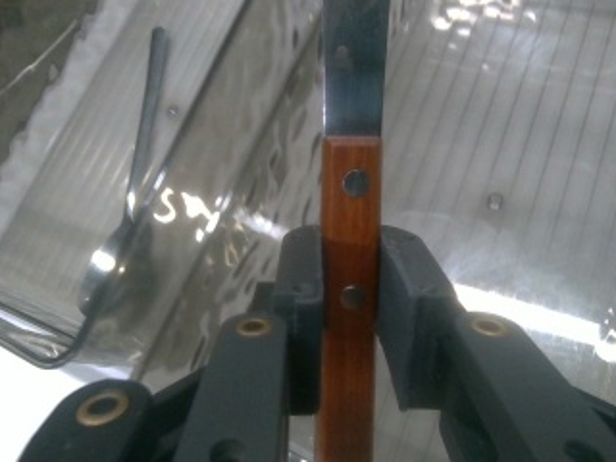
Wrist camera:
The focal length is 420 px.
For the spot at pixel 255,339 versus the spot at pixel 0,66, closer to the camera is the spot at pixel 255,339.
Looking at the spot at pixel 487,45 and the spot at pixel 553,266, what sits nearer the lens is the spot at pixel 553,266.
The distance from the spot at pixel 14,151 to the spot at pixel 255,339 is 26.9 cm.
